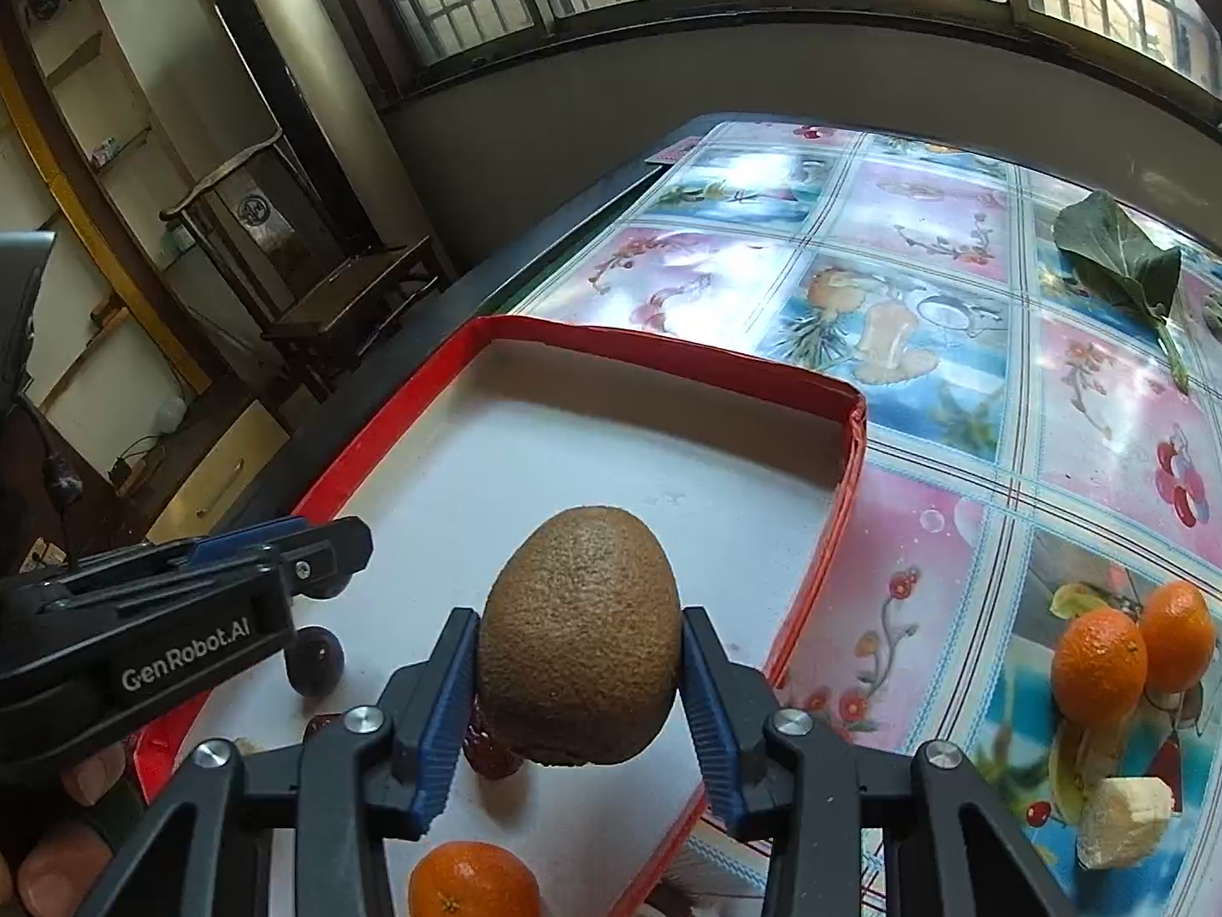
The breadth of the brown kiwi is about 4.1 centimetres.
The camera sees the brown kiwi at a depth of 9.5 centimetres.
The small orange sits 10.0 centimetres from the camera.
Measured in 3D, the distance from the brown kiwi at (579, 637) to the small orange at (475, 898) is 7.8 centimetres.
